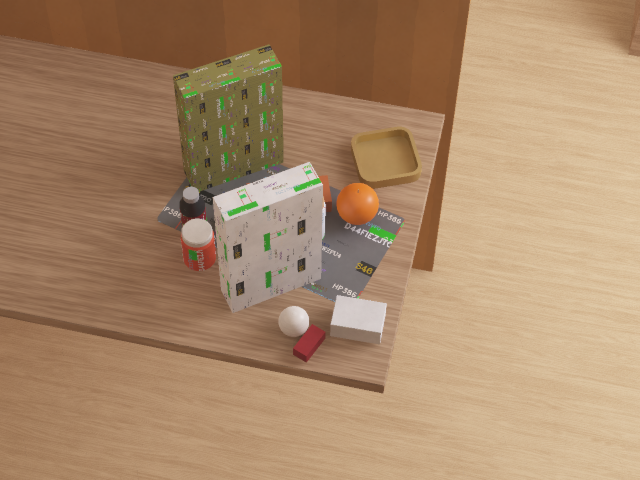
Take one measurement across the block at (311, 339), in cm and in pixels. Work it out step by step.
Actual span ~ 6.5 cm
Endpoints: (298, 357), (320, 329)
Span in pixels = sqrt((320 - 298)**2 + (357 - 329)**2) = 36 px
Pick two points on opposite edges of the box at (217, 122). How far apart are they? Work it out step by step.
Actual span ~ 20.5 cm
Endpoints: (180, 135), (282, 102)
Span in pixels = sqrt((282 - 180)**2 + (135 - 102)**2) = 107 px
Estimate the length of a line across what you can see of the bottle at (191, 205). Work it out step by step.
Actual span ~ 6.0 cm
Endpoints: (190, 187), (193, 218)
Span in pixels = sqrt((193 - 190)**2 + (218 - 187)**2) = 31 px
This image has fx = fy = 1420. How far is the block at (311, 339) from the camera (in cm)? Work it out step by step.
Distance from the camera = focal length * actual span / span in pixels = 1420 * 6.5 / 36 = 256.4 cm
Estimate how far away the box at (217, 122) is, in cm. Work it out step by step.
Distance from the camera = focal length * actual span / span in pixels = 1420 * 20.5 / 107 = 272.1 cm
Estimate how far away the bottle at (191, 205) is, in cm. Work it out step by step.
Distance from the camera = focal length * actual span / span in pixels = 1420 * 6.0 / 31 = 274.8 cm
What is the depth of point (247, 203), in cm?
242.4
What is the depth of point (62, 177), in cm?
282.8
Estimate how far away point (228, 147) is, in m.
2.736
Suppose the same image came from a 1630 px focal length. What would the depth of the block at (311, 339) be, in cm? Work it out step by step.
Distance from the camera = focal length * actual span / span in pixels = 1630 * 6.5 / 36 = 294.3 cm
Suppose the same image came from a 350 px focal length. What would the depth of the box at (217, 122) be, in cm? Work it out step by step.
Distance from the camera = focal length * actual span / span in pixels = 350 * 20.5 / 107 = 67.1 cm
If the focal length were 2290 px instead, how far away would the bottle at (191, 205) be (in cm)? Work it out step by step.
Distance from the camera = focal length * actual span / span in pixels = 2290 * 6.0 / 31 = 443.2 cm
